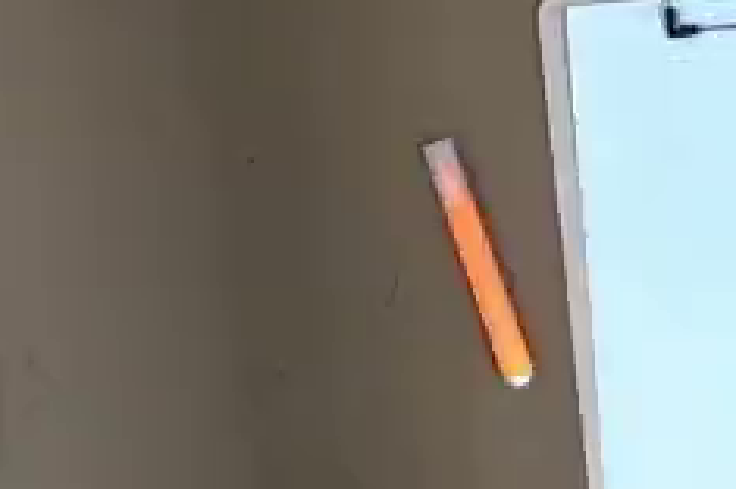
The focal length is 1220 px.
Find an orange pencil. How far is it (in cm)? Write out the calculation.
Position in the image: (443, 161)
Edges: (437, 143), (522, 382)
Size in pixels = sqrt((522 - 437)**2 + (382 - 143)**2) = 254 px
True size ~ 13.1 cm
Distance from the camera = focal length * true size / size in pixels = 1220 * 13.1 / 254 = 62.9 cm
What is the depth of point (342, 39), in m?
0.621
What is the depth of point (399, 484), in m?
0.639
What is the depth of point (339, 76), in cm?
62.3
